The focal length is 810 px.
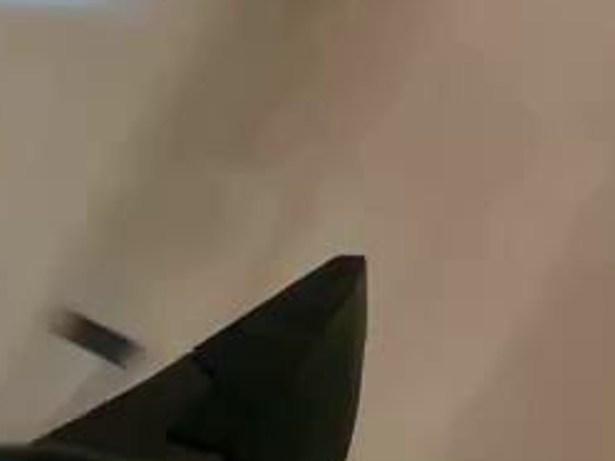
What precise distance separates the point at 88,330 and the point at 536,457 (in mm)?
197

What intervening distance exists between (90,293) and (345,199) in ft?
0.365

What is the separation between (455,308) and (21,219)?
7.09 inches

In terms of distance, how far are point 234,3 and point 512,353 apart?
0.184 meters

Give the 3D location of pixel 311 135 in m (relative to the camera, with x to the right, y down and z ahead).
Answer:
(0.002, -0.039, 0.329)

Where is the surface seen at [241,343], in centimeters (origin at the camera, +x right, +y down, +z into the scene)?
(-0.6, 1.1, 8.2)

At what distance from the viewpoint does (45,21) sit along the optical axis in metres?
0.332

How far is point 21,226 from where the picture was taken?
349mm

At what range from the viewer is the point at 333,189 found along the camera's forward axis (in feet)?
1.092

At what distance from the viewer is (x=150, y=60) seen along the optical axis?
33.1 cm

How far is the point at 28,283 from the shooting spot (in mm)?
354

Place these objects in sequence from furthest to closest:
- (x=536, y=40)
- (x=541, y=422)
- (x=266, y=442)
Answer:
(x=541, y=422) > (x=536, y=40) > (x=266, y=442)

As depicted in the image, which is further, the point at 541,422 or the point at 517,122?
the point at 541,422

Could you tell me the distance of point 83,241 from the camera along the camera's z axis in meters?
0.348

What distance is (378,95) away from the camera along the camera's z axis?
12.72 inches

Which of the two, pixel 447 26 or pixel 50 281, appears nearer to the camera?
pixel 447 26

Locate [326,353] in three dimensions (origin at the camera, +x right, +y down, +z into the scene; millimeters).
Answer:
(2, 12, 84)

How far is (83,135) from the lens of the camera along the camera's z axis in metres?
0.339

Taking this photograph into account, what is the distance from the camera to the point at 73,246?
349 mm

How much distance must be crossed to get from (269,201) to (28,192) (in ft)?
0.315

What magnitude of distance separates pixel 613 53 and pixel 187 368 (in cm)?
28.1

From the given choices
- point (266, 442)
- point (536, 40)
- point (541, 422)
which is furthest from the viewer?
point (541, 422)
